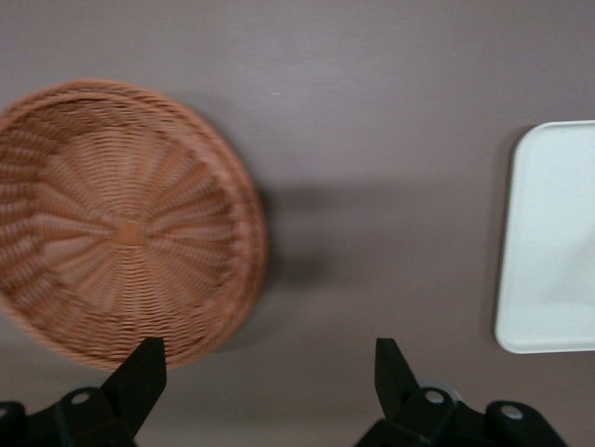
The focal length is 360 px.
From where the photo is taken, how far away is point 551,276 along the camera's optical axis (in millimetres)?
410

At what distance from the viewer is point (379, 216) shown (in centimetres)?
39.5

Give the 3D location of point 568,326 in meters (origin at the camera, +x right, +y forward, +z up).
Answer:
(0.320, 0.427, -0.117)

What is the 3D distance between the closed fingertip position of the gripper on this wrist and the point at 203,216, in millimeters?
244

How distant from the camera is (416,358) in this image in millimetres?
442

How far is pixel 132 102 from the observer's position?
0.311 meters

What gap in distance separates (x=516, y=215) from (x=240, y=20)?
1.150 ft

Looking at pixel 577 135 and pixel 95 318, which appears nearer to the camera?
pixel 577 135

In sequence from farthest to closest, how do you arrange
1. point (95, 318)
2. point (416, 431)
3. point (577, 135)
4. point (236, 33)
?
point (95, 318)
point (577, 135)
point (236, 33)
point (416, 431)

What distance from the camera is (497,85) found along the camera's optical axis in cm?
35.9

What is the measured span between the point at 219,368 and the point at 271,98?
323 mm

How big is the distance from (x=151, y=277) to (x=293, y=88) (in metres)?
0.254

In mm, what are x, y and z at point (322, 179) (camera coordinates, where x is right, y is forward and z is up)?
(23, 383, 52)

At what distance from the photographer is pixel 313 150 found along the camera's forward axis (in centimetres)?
37.5

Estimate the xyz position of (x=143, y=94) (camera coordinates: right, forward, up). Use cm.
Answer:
(-13.5, 30.9, 11.5)

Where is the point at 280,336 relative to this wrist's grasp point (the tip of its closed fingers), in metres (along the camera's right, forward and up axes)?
(-0.012, 0.270, -0.078)

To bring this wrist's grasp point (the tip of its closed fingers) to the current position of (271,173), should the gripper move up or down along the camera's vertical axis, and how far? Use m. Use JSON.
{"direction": "up", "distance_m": 0.110}

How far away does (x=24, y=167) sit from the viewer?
1.171 ft

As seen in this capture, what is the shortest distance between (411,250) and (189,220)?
24.6 centimetres

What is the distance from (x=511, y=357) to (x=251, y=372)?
0.322 metres

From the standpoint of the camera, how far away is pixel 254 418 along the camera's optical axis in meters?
0.465

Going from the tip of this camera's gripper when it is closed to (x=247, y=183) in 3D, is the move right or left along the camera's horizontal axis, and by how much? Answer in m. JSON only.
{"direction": "left", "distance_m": 0.036}

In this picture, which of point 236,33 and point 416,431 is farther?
point 236,33

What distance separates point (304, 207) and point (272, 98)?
0.116 m

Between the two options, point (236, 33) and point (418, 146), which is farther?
point (418, 146)

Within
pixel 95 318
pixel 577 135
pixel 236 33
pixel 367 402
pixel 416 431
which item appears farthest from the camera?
pixel 367 402

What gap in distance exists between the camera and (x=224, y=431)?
0.471 m
